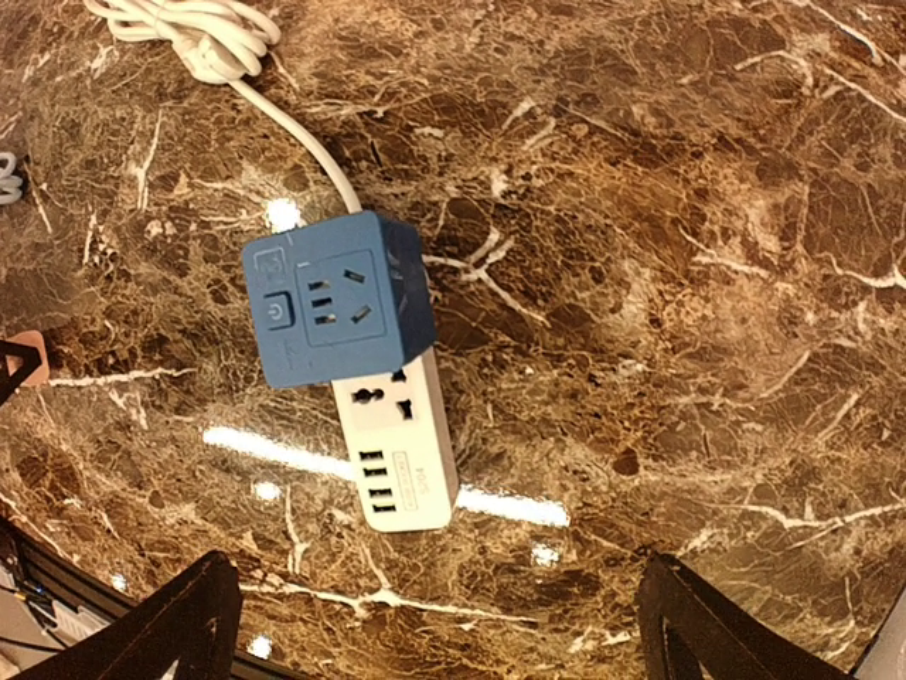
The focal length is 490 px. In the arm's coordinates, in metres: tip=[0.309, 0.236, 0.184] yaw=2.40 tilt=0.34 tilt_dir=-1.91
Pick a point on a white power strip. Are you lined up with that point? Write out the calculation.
White power strip: at (391, 411)
Going straight down, the gripper lands at: (486, 394)
Offset right in the image ≈ -0.045 m
Offset up in the image ≈ -0.003 m
Image right, in the arm's axes = (cos(yaw), sin(yaw)) = (cos(2.40), sin(2.40)) = (-0.737, 0.675)
Image up, in the arm's axes = (-sin(yaw), cos(yaw)) = (-0.675, -0.737)
Move = offset right × image right + offset up × image up = -0.045 × (-0.737, 0.675) + (-0.003) × (-0.675, -0.737) = (0.035, -0.028) m
Target = tip + move = (0.309, 0.236) + (0.035, -0.028) = (0.344, 0.208) m
Length of the move = √(0.035² + (-0.028)²) = 0.045 m
Lined up (within 0.02 m)? 0.045 ≥ 0.02, so no
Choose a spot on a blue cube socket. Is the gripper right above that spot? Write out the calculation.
Blue cube socket: at (337, 286)
Going straight down, the gripper lands at: (486, 394)
Offset right in the image ≈ -0.048 m
Offset up in the image ≈ 0.060 m
Image right, in the arm's axes = (cos(yaw), sin(yaw)) = (cos(2.40), sin(2.40)) = (-0.737, 0.675)
Image up, in the arm's axes = (-sin(yaw), cos(yaw)) = (-0.675, -0.737)
Move = offset right × image right + offset up × image up = -0.048 × (-0.737, 0.675) + 0.060 × (-0.675, -0.737) = (-0.005, -0.077) m
Target = tip + move = (0.309, 0.236) + (-0.005, -0.077) = (0.304, 0.159) m
Length of the move = √((-0.005)² + (-0.077)²) = 0.077 m
Lined up (within 0.02 m)? 0.077 ≥ 0.02, so no
